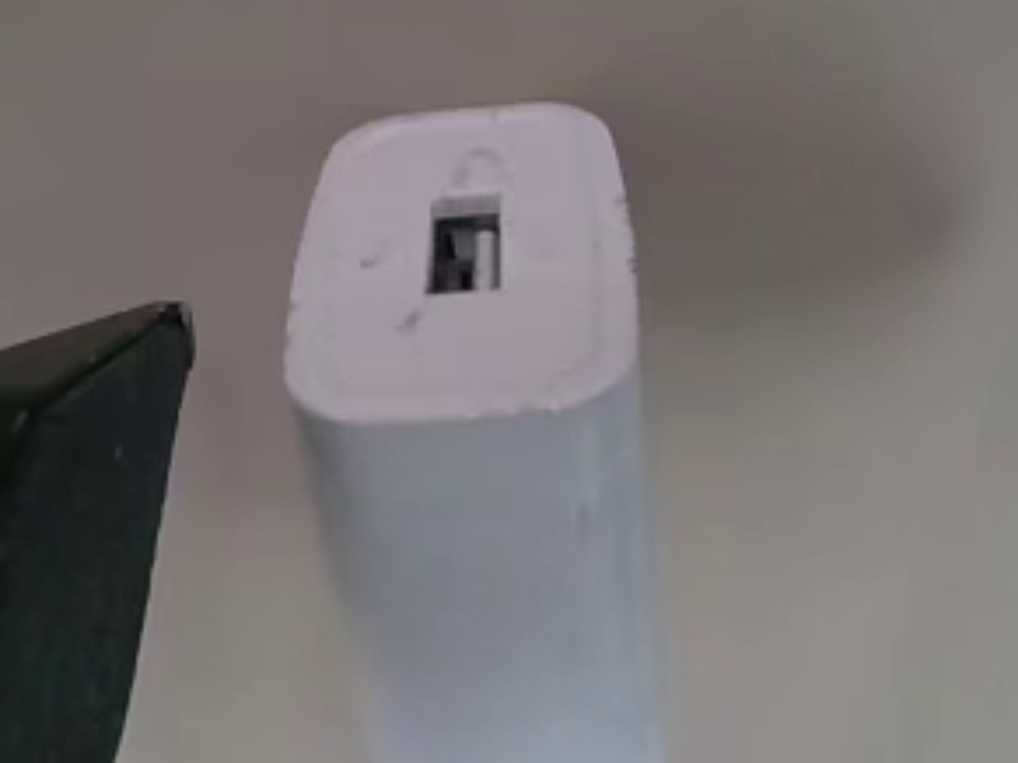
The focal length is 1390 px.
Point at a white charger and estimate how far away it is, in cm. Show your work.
Pixel: (470, 491)
Edges: (312, 494), (644, 476)
Size in pixels = sqrt((644 - 312)**2 + (494 - 476)**2) = 332 px
Actual size ~ 2.3 cm
Distance from the camera = focal length * actual size / size in pixels = 1390 * 2.3 / 332 = 9.6 cm
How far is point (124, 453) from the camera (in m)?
0.095
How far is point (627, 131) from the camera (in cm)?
11.9
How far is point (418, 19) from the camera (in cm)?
11.4
